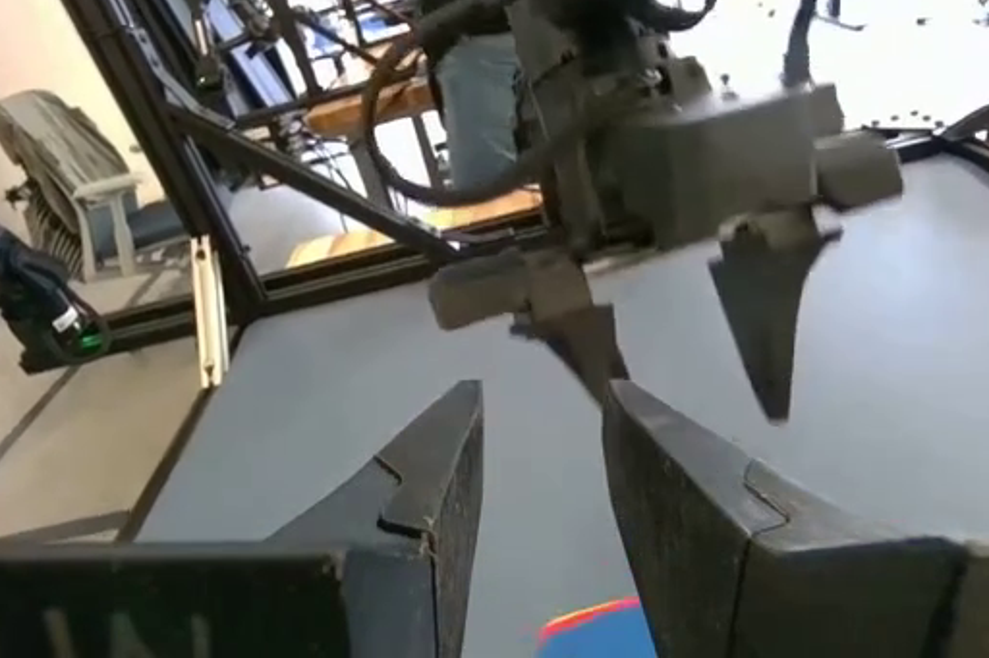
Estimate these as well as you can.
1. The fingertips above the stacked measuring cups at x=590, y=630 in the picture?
yes
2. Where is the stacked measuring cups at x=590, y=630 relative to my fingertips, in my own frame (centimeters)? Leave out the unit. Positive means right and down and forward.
[3.6, 20.4, 14.0]
